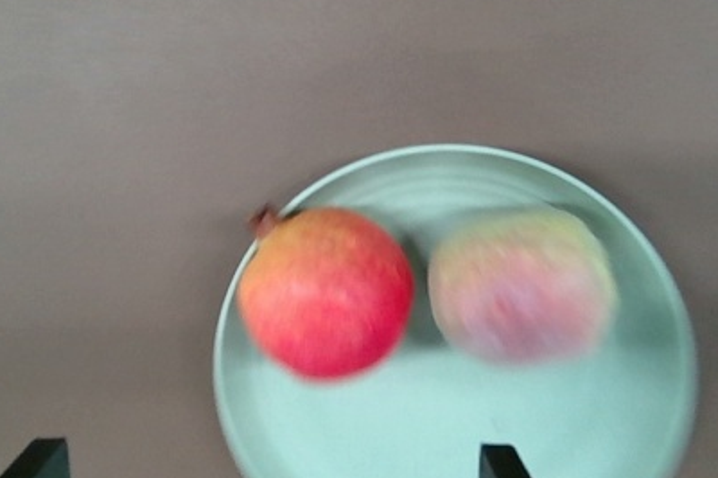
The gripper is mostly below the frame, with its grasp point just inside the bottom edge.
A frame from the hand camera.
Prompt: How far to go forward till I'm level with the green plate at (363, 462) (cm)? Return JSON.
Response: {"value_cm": 19.0}

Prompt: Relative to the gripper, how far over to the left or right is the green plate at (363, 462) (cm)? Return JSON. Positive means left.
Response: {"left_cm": -3.2}

